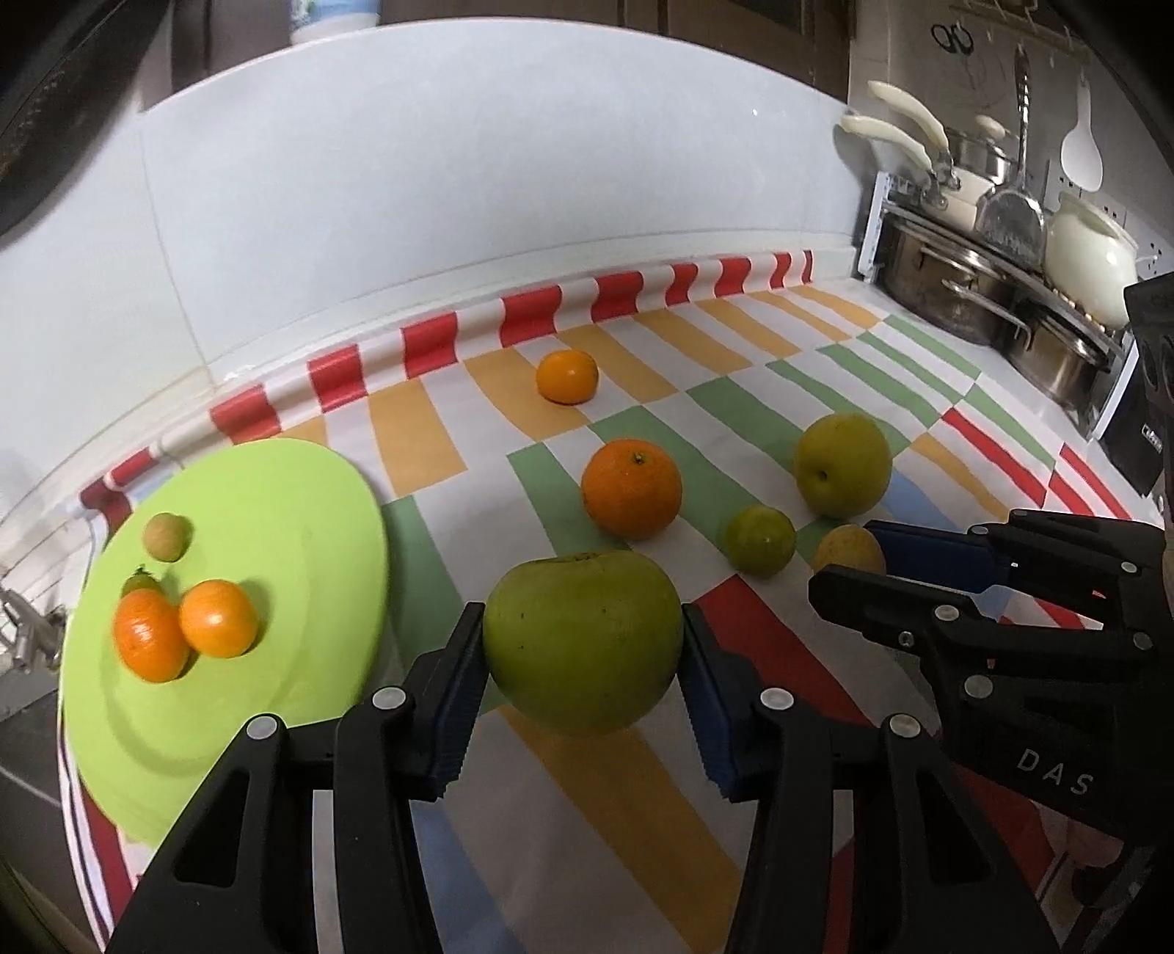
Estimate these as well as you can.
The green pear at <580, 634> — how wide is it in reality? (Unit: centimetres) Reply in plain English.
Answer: The span of the green pear at <580, 634> from edge to edge is 4.6 centimetres.
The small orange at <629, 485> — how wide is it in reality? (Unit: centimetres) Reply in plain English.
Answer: The span of the small orange at <629, 485> from edge to edge is 4.1 centimetres.
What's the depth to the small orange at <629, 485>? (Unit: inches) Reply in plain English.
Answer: Measured from the camera, the small orange at <629, 485> is 6.7 inches away.
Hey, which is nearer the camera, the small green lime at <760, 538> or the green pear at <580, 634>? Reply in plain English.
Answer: The nearer to the camera, of the small green lime at <760, 538> and the green pear at <580, 634>, is the green pear.
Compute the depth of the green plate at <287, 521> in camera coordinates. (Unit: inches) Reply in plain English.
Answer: In camera coordinates, the green plate at <287, 521> has a depth of 7.4 inches.
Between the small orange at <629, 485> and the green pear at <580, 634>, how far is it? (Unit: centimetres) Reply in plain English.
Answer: The Euclidean distance from the green pear at <580, 634> to the small orange at <629, 485> measures 8.9 centimetres.
